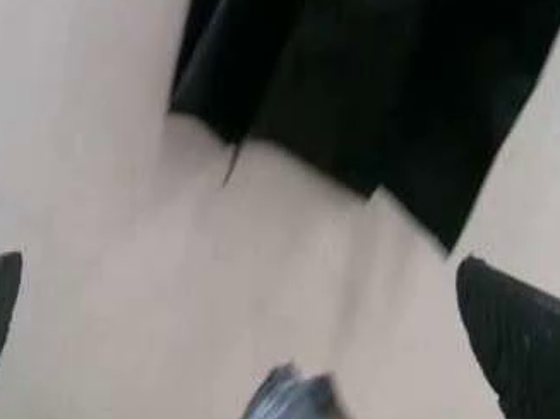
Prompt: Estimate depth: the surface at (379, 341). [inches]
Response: 25.4 inches

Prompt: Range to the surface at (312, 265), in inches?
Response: 22.8 inches

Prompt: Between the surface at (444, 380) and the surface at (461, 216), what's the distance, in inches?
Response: 11.0 inches

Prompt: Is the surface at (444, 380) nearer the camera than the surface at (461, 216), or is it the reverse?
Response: the surface at (461, 216)

